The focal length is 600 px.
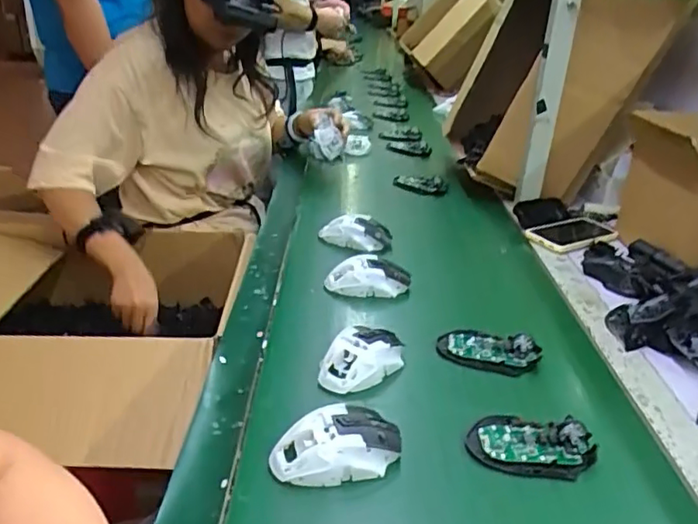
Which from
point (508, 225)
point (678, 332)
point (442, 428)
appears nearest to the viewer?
point (442, 428)

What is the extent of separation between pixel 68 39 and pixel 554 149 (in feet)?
3.458

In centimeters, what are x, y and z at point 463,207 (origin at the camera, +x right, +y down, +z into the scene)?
(23.9, -11.4, 124.4)

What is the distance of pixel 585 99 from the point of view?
107.4 centimetres

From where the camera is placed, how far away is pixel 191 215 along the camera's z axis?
1.223m

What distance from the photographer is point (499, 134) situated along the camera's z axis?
1.123 m

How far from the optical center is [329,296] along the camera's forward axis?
2.644ft

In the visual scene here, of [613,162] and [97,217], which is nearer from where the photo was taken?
[97,217]

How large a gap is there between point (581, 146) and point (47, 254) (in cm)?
102.4

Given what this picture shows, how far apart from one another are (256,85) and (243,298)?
70.6 cm

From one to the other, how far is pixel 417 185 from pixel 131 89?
0.581m

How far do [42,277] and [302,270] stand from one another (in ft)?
1.920

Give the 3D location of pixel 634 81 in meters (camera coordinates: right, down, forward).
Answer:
(0.520, -0.329, 1.086)

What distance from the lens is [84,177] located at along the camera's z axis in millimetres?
1028

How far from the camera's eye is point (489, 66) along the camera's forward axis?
1263 millimetres

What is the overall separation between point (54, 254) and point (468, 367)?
80.4 cm

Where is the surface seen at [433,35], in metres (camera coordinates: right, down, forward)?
(0.341, -0.910, 2.387)

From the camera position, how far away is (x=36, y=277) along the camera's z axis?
1.153 meters

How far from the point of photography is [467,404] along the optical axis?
0.625 meters

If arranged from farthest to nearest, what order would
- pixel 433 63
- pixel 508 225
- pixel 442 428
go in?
pixel 433 63
pixel 508 225
pixel 442 428

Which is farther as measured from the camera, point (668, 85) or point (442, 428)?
point (668, 85)

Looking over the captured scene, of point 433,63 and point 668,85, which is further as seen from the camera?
point 433,63

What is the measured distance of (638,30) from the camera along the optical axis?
3.358 feet
